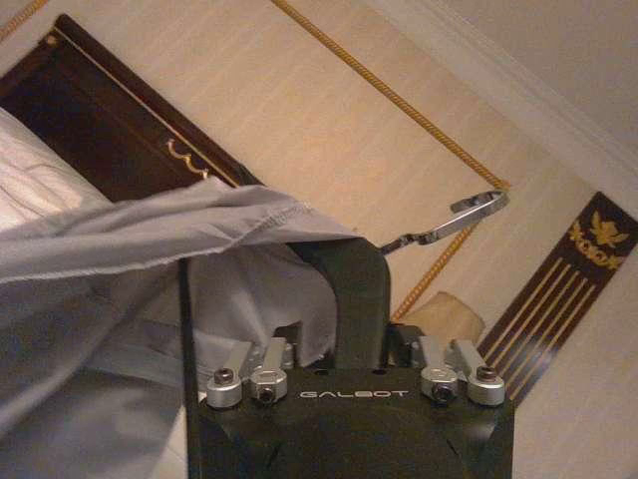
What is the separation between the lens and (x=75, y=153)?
182.4 centimetres

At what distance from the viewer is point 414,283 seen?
1.85 meters

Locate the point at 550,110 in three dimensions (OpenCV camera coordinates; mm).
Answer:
(1169, -681, 1978)

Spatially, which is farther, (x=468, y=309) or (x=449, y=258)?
(x=449, y=258)

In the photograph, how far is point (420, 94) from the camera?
200.7cm

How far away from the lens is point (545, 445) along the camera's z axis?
176.7cm

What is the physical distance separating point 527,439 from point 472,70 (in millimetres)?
1799

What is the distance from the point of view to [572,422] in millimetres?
1791

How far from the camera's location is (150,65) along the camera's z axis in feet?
6.42

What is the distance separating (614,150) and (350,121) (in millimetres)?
1335

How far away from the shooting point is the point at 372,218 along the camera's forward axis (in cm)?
189.0

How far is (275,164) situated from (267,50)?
609 mm

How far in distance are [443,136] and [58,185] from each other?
169.2 centimetres

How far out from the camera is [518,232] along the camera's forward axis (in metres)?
1.92

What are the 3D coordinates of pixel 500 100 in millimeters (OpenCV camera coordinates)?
(926, -740, 2003)
